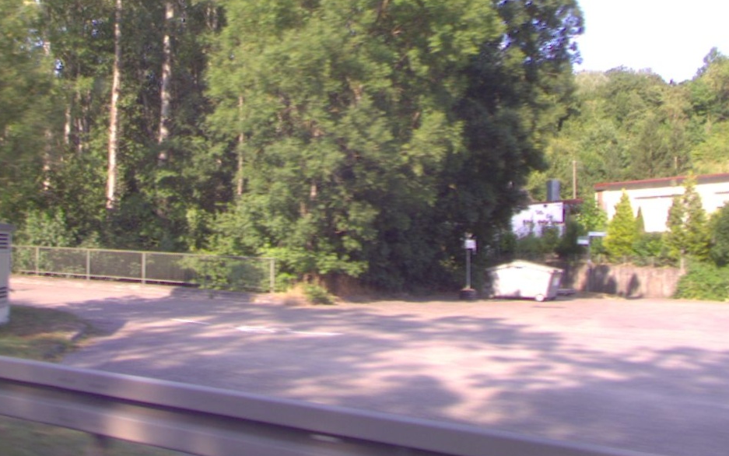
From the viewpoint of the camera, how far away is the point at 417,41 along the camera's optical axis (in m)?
22.5

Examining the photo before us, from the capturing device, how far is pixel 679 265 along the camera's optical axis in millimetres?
45465

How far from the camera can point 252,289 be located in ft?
74.2

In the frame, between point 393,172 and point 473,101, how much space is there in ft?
27.0

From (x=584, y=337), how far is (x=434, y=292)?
15.0 m

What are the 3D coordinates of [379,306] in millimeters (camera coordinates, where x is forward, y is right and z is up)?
(22743, 392, -2196)

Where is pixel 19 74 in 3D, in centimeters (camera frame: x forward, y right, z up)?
(1525, -725, 310)

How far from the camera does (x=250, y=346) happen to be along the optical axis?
43.6ft

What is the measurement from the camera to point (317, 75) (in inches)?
828

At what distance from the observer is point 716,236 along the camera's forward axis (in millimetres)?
43109

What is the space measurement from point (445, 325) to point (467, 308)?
579 centimetres

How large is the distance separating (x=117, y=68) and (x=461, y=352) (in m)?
28.3

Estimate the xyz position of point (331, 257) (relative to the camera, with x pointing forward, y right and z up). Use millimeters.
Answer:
(22163, -998, -830)

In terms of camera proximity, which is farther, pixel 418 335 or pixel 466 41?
pixel 466 41

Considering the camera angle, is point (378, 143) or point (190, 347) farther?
point (378, 143)

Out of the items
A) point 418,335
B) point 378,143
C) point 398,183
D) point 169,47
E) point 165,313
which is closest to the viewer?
point 418,335

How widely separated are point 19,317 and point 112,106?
24.1 metres

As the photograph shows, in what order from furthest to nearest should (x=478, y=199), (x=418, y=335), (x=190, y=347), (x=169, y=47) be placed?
(x=169, y=47)
(x=478, y=199)
(x=418, y=335)
(x=190, y=347)

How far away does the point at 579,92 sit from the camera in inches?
1206

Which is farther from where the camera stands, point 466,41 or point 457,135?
point 457,135

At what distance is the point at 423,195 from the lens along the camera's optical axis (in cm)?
2432

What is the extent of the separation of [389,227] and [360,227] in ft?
5.86

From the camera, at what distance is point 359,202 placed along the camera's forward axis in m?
22.7
